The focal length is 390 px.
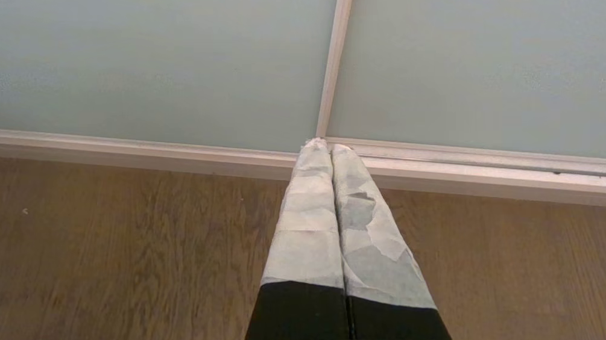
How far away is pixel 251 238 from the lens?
0.692 meters

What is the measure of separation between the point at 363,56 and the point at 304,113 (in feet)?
0.537

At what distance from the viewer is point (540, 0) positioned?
0.435 m

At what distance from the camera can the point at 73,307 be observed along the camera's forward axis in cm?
62.6

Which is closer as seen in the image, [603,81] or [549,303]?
[603,81]

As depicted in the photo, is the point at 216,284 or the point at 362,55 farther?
the point at 216,284

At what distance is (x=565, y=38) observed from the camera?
481 millimetres

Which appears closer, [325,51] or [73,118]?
[325,51]

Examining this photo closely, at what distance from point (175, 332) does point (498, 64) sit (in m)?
0.622

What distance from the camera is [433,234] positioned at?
73.7 centimetres

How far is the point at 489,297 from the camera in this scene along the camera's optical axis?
0.679m

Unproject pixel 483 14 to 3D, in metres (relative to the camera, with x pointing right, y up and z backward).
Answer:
(0.207, 0.178, -0.450)

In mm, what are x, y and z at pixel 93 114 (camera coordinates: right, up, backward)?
(-361, 97, -661)

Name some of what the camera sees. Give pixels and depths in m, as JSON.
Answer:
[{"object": "thin vertical strip", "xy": [337, 47], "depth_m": 0.505}]

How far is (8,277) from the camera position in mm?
642

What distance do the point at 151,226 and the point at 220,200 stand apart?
5.23 inches

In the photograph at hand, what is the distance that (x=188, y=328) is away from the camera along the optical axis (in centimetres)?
62.0

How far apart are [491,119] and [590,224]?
34.9 cm
